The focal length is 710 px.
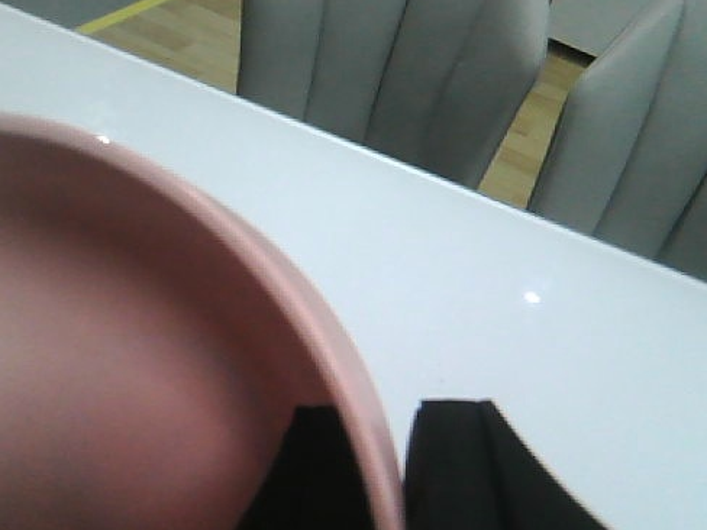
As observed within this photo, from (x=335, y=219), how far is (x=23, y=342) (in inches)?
19.29

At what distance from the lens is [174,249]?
0.151 m

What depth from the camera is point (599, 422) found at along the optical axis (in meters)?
0.529

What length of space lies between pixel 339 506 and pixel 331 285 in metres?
0.482

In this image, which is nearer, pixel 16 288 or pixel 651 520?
pixel 16 288

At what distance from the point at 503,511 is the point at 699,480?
0.486m

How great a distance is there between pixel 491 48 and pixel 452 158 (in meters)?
0.182

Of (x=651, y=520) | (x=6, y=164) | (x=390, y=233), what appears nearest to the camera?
(x=6, y=164)

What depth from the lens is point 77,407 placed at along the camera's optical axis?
0.544ft

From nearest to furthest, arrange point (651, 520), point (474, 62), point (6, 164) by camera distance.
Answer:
point (6, 164) < point (651, 520) < point (474, 62)

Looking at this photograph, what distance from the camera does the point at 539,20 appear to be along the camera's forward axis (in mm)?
1013

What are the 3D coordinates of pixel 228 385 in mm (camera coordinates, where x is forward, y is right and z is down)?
(162, -28, 27)

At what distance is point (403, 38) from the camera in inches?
45.80

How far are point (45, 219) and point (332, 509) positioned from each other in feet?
0.302

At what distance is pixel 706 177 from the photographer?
42.18 inches

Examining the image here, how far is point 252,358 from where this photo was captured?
158 millimetres

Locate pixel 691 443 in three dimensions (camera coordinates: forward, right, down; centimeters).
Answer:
(53.1, 25.3, 13.4)

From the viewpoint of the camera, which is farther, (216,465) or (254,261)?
(216,465)

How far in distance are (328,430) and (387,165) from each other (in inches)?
24.73

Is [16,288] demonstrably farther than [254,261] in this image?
Yes

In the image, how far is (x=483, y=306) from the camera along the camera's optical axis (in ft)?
1.969

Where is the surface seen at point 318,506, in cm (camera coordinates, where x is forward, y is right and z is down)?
(9.9, -0.5, 3.3)

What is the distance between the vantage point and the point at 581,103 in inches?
38.44
